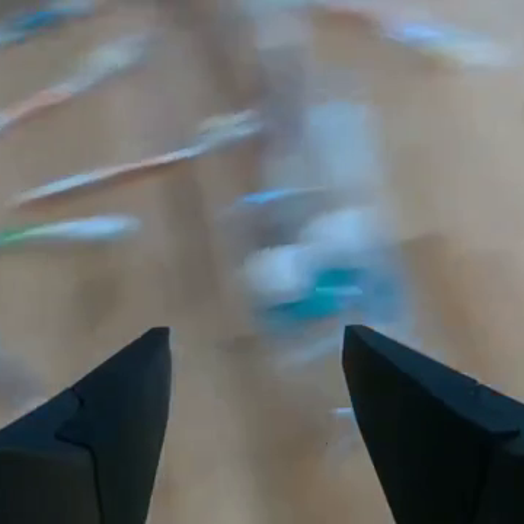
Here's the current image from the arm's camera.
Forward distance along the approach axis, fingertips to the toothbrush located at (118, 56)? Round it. Close to 0.35 metres.
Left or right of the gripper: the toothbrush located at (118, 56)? The answer is left.
